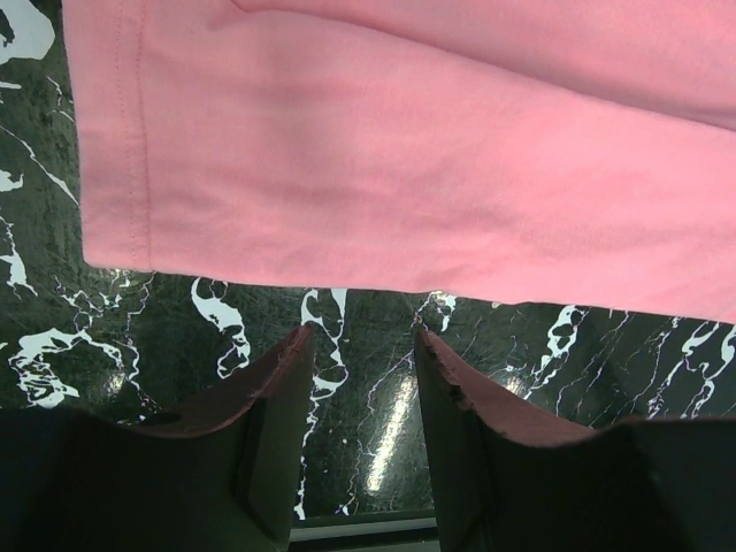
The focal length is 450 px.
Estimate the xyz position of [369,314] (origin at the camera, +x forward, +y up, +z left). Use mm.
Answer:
(250, -19, 0)

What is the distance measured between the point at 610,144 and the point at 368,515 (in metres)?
0.305

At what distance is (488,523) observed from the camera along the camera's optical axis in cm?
6.7

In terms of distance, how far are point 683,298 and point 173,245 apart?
31.4 cm

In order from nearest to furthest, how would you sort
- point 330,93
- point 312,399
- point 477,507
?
point 477,507 < point 330,93 < point 312,399

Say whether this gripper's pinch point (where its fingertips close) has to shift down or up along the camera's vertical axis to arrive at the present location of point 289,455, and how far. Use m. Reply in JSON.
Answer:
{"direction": "down", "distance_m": 0.025}

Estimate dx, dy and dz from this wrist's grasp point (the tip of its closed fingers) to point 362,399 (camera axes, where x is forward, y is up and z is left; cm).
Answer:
(13.2, -5.6, 0.2)

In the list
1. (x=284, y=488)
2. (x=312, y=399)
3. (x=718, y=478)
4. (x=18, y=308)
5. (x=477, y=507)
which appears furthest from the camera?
(x=312, y=399)

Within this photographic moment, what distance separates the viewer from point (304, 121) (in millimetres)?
178

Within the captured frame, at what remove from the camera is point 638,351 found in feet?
1.074

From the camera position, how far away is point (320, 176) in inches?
7.53

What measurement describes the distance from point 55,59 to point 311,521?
31.9cm

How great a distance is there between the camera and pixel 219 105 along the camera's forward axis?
16.6 centimetres

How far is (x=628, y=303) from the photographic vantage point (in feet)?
0.939

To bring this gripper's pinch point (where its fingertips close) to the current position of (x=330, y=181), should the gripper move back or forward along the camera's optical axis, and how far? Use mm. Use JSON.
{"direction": "forward", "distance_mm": 44}

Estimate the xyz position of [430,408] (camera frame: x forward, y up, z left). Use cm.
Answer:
(12.8, -3.7, -1.7)

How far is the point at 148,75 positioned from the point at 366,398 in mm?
207

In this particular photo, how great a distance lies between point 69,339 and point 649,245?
318 millimetres

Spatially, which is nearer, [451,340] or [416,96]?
[416,96]

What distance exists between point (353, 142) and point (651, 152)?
16.0cm

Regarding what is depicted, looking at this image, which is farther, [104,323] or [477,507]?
[104,323]

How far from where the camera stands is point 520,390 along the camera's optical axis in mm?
315

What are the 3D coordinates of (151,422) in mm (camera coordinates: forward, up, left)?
(72, -23, 35)

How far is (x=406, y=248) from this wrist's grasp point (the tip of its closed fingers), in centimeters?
8.1

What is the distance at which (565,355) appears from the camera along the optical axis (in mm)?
310

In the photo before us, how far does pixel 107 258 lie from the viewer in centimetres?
18.0

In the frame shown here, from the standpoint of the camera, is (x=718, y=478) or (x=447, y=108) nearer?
(x=718, y=478)
